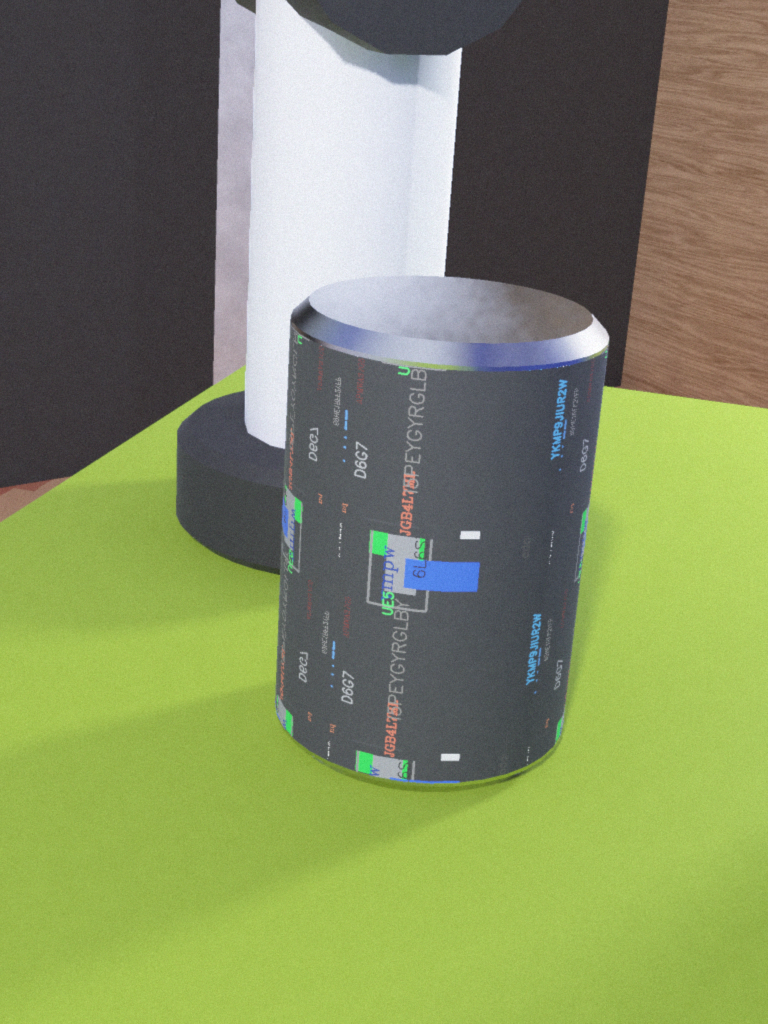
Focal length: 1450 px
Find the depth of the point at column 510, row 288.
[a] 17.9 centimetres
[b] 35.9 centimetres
[b]
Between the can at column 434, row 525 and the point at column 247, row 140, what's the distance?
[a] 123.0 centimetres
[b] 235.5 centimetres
[b]
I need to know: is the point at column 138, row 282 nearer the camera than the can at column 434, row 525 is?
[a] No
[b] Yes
[a]
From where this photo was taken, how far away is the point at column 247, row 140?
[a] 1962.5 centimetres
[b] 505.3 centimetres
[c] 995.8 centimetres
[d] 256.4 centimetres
[d]
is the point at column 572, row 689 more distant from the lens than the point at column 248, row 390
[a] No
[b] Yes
[a]
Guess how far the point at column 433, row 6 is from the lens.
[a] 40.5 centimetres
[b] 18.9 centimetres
[a]
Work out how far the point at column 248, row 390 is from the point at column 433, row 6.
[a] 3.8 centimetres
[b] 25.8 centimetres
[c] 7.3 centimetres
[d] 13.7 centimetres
[d]
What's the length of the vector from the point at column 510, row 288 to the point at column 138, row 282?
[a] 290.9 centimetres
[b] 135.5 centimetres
[a]
